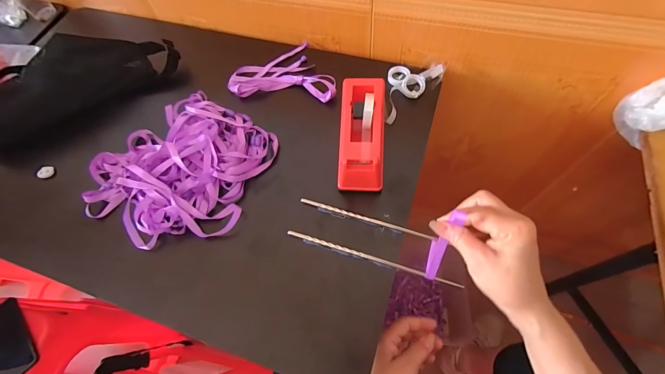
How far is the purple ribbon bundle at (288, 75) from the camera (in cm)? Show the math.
Edge pixels: (228, 80), (336, 88)
True size ~ 18.7 cm
Size in the image = sqrt((336 - 228)**2 + (88 - 80)**2) = 108 px
Focal length ~ 320 px
Distance from the camera = focal length * true size / size in the image = 320 * 18.7 / 108 = 55.4 cm
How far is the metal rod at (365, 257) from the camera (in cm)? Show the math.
Edge pixels: (287, 233), (462, 288)
True size ~ 23.0 cm
Size in the image = sqrt((462 - 287)**2 + (288 - 233)**2) = 183 px
Distance from the camera = focal length * true size / size in the image = 320 * 23.0 / 183 = 40.2 cm
